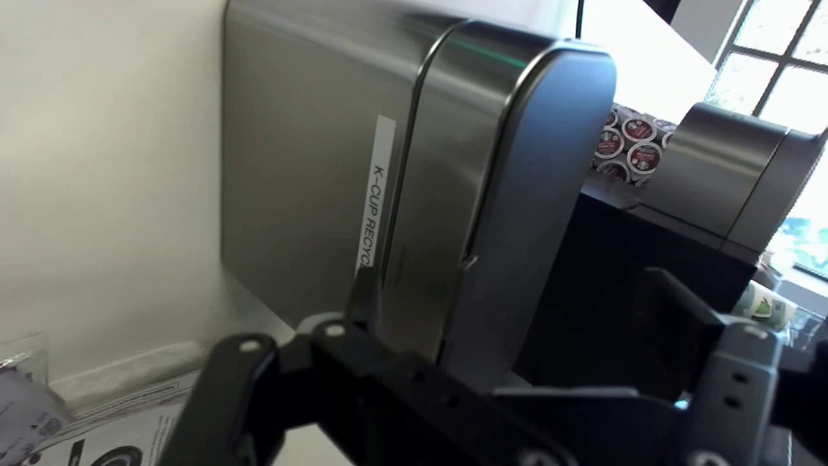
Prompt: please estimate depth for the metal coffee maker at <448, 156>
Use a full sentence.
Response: From where the picture was taken, the metal coffee maker at <448, 156> is about 21.1 cm away.

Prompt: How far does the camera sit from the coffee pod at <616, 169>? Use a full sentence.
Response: The camera sees the coffee pod at <616, 169> at a depth of 72.0 cm.

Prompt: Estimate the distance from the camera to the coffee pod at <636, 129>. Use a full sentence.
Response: The coffee pod at <636, 129> sits 71.9 cm from the camera.

